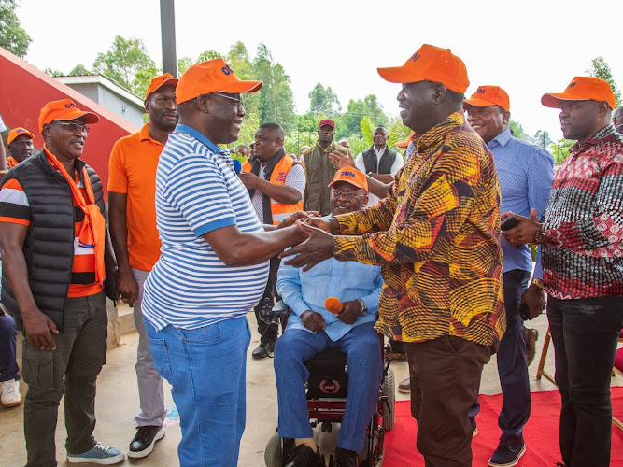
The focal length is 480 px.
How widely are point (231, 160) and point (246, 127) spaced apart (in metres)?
25.4

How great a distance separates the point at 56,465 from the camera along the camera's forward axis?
277 centimetres

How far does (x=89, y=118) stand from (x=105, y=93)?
1510cm

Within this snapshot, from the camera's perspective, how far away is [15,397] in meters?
3.81

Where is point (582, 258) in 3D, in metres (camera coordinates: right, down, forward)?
(1.33, 0.12, 2.33)

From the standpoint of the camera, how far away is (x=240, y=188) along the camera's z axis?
193cm

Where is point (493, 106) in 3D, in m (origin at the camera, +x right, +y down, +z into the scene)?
(1.17, -0.81, 3.05)

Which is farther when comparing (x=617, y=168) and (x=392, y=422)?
(x=392, y=422)

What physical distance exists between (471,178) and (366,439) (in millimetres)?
1788

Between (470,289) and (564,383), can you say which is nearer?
(470,289)

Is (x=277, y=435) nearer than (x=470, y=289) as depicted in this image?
No

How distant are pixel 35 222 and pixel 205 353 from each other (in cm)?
136

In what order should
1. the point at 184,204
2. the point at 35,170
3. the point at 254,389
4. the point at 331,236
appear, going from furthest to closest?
the point at 254,389
the point at 35,170
the point at 331,236
the point at 184,204

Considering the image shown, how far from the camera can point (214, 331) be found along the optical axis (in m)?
1.89

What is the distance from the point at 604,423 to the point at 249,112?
3907 cm

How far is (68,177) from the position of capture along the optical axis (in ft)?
8.94

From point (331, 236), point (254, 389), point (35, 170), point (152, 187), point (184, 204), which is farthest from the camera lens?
point (254, 389)

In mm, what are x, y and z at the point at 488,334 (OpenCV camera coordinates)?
(720, 413, 1946)

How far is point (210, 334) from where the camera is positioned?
1880mm

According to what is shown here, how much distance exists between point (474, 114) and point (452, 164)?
147 cm

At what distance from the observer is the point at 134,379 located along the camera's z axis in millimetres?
4332

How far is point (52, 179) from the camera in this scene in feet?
8.67

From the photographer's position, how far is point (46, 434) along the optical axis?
2.66 meters
